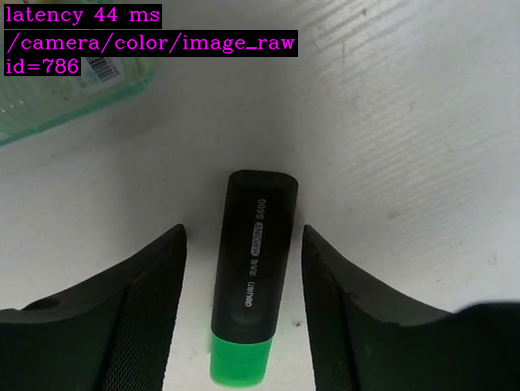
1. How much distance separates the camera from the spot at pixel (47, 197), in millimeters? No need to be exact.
139mm.
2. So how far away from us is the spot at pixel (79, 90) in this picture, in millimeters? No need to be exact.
106mm.
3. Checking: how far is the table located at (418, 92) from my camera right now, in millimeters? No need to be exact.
125mm.
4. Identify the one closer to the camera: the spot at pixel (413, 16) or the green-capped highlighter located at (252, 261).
The spot at pixel (413, 16).
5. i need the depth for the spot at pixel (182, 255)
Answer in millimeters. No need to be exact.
138mm.
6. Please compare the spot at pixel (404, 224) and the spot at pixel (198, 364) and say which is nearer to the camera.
The spot at pixel (404, 224).
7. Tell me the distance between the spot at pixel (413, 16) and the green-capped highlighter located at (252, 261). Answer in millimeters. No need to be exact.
95mm.
